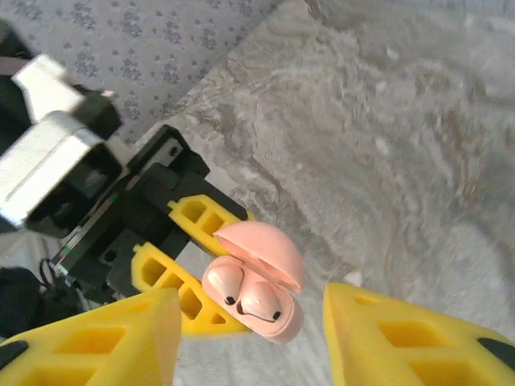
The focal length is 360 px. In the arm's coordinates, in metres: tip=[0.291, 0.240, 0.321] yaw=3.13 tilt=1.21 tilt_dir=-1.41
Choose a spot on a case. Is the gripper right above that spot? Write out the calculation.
Case: at (269, 318)
Spot straight below the gripper: below the image
Error right in the image: about -0.016 m
Error up in the image: about 0.014 m
Image right, in the arm's axes = (cos(yaw), sin(yaw)) = (cos(3.13), sin(3.13)) = (-1.000, 0.012)
Image up, in the arm's axes = (-sin(yaw), cos(yaw)) = (-0.012, -1.000)
Move = error right * image right + error up * image up = -0.016 * (-1.000, 0.012) + 0.014 * (-0.012, -1.000) = (0.016, -0.014) m
New position = tip + move = (0.291, 0.240) + (0.016, -0.014) = (0.307, 0.226) m
Distance to move = sqrt(0.016^2 + (-0.014)^2) = 0.021 m
Lined up (within 0.02 m)? 0.021 >= 0.02, so no
